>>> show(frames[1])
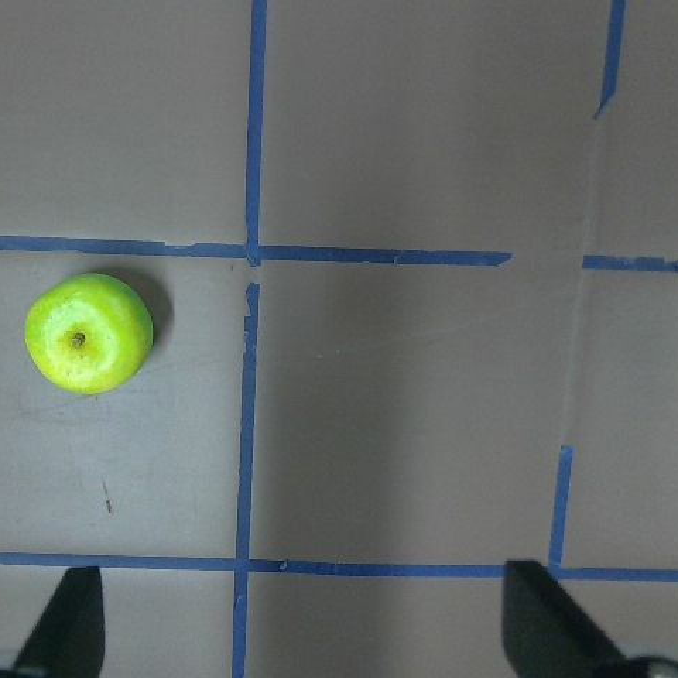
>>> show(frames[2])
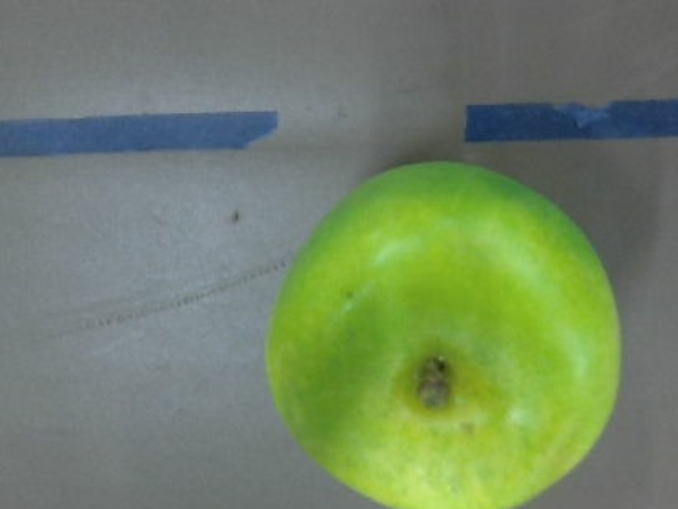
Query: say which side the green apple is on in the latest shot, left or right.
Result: right
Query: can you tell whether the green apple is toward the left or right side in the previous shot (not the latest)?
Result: left
